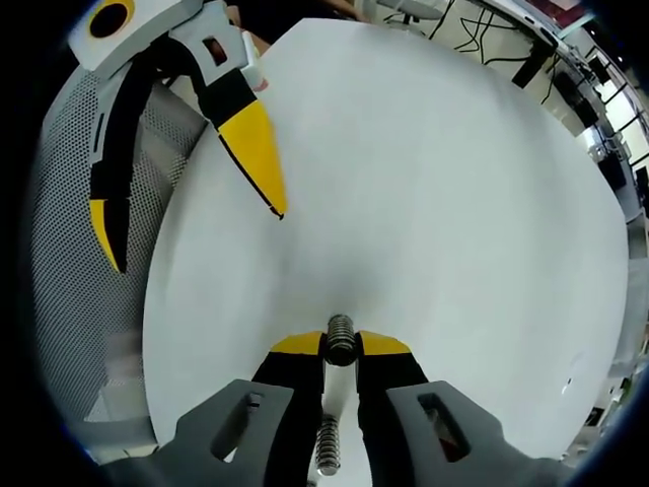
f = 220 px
Q: Compute the depth of the spring at [342, 340] in camera coordinates. A rough figure will do. Tell me briefly.
A: I'd say 10 centimeters.
Q: Quick one: depth of point [277, 316]? A rough figure will do. Tell me briefly.
A: Somewhere near 14 centimeters.
Q: Distance, the spring at [342, 340] to point [444, 309]? A rough figure will do. Tell me briefly.
A: Estimated: 9 centimeters.
Q: Estimate how far from the lens point [471, 355] is. A rough figure will do. Tell me briefly.
A: Point [471, 355] sits about 13 centimeters away.
Q: Is point [293, 347] more in the foreground than point [444, 309]? Return a boolean.
A: True
